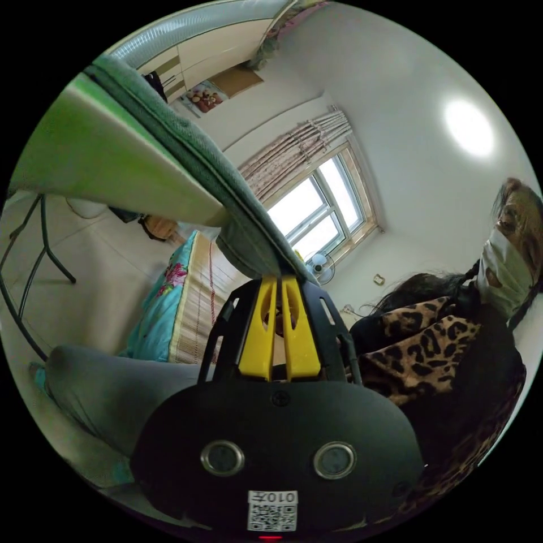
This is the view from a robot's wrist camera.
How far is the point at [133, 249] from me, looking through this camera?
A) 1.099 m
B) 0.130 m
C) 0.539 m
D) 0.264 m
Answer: A)
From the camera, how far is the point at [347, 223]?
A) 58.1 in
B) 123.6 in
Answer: B)
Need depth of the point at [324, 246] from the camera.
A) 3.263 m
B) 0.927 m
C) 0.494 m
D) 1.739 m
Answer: A)
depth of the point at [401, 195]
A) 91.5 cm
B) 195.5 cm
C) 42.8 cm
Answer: B)
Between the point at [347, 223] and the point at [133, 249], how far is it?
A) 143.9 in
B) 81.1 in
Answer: A)
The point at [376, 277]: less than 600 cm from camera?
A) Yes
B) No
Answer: A)
